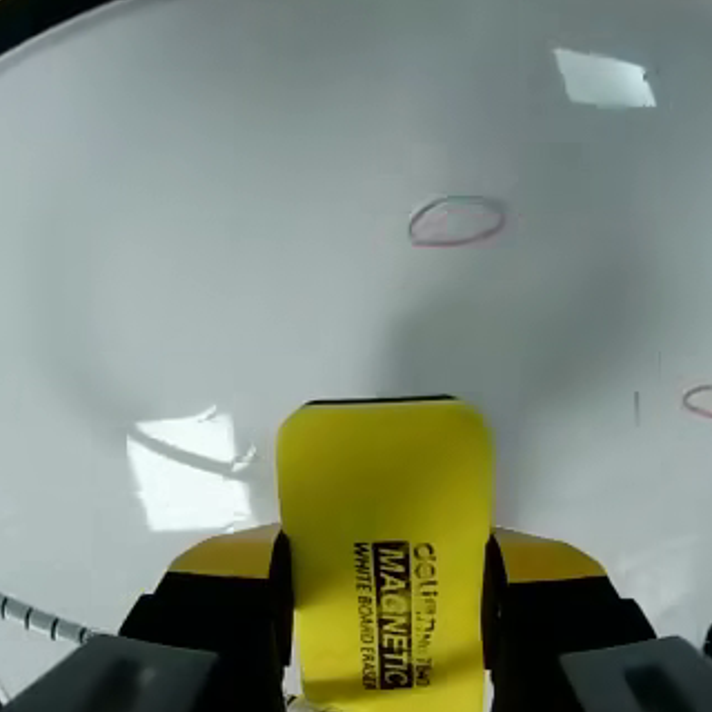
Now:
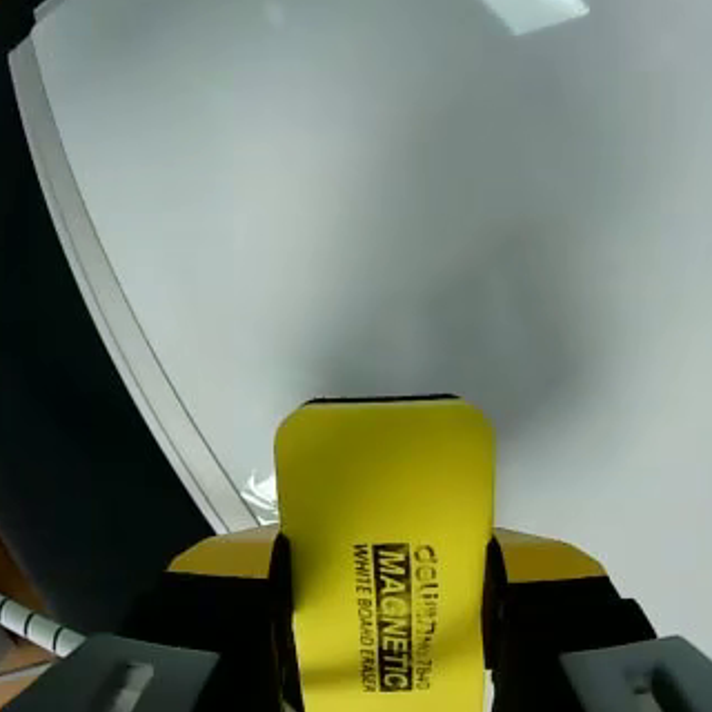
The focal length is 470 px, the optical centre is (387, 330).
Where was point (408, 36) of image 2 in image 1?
[18, 336]
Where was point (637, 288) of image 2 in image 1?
[118, 594]
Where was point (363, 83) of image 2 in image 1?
out of view
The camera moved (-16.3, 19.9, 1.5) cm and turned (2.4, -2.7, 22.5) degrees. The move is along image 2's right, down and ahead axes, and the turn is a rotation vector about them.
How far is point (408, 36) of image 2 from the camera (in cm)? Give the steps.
Match in image 1: (18, 336)
Lens distortion: too large to triangulate
Depth by eye ~ 16.8 cm
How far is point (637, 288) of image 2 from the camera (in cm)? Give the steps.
Match in image 1: (118, 594)
Lens distortion: too large to triangulate
Depth by eye ~ 16.5 cm
